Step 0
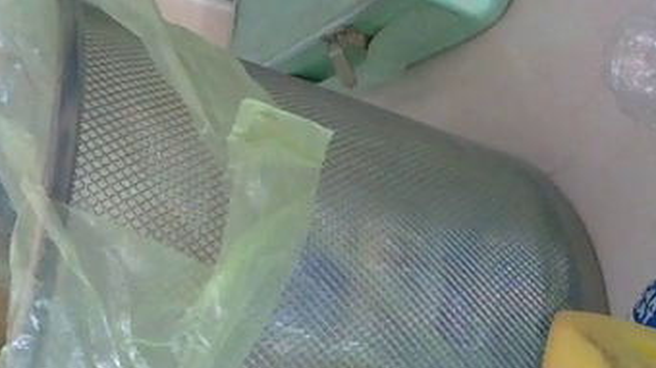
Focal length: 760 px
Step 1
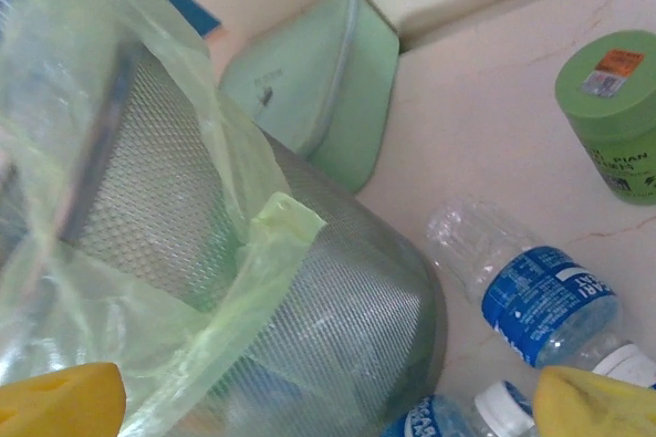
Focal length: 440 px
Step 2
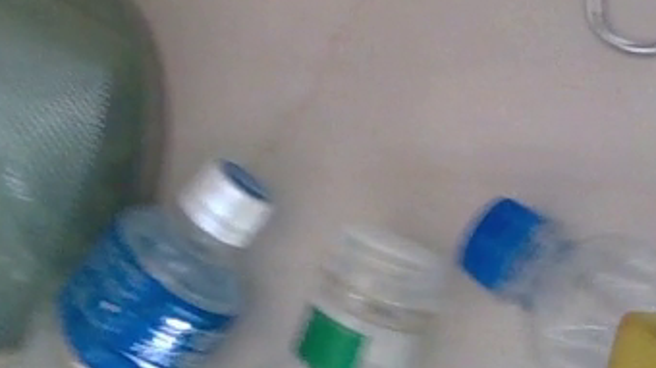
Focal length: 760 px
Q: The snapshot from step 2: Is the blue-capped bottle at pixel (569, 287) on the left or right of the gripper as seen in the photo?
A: right
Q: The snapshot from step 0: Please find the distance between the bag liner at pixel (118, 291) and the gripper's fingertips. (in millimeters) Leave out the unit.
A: 149
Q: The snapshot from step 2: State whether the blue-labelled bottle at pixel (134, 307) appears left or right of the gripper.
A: left
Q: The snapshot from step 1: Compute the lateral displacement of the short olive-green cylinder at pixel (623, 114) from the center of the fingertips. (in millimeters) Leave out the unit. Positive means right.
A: 139
